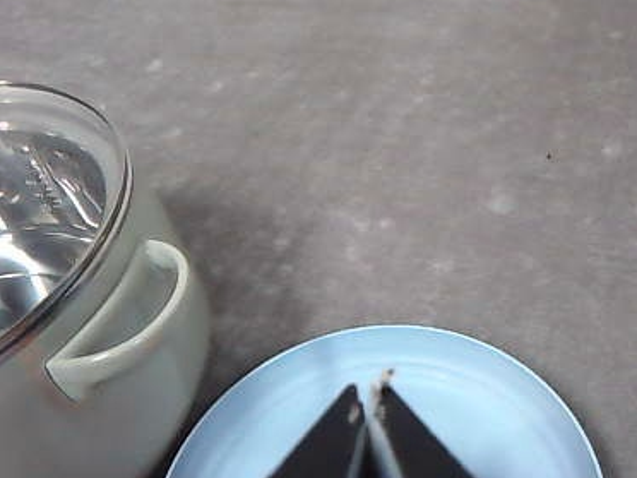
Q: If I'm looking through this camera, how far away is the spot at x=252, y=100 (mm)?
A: 646
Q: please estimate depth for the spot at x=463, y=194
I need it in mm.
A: 511
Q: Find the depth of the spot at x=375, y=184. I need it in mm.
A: 537
